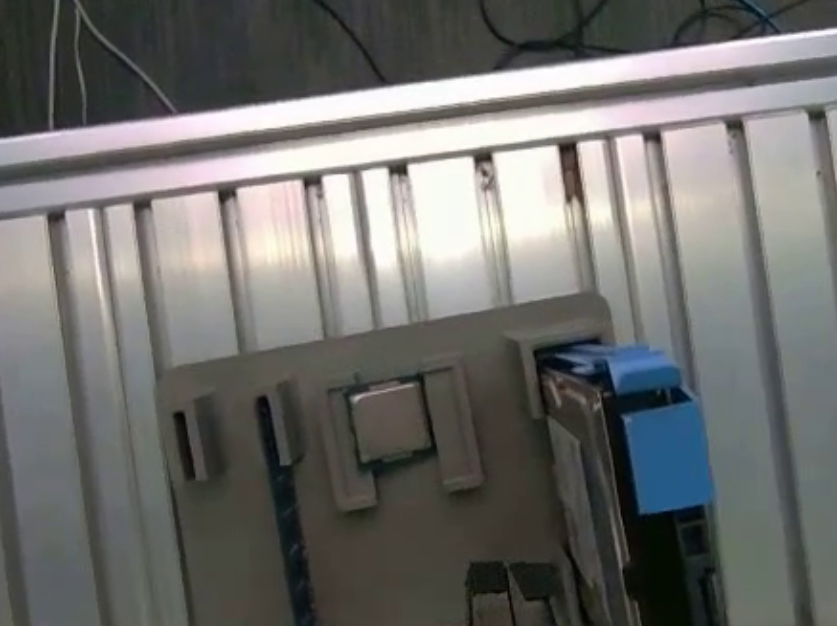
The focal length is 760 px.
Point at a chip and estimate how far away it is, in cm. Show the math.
Pixel: (389, 422)
Edge pixels: (382, 383), (397, 461)
Apparent size = √((397 − 382)² + (461 − 383)²) = 79 px
Real size ≈ 3.5 cm
Depth = focal length × real size ÷ apparent size = 760 × 3.5 ÷ 79 = 33.7 cm
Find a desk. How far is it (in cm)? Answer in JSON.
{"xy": [809, 318], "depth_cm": 35.8}
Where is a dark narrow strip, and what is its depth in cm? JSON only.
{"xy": [288, 508], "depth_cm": 32.9}
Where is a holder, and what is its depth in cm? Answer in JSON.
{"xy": [408, 565], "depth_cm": 34.1}
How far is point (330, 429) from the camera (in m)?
0.334
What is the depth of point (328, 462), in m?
0.334
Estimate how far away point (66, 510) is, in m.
0.348
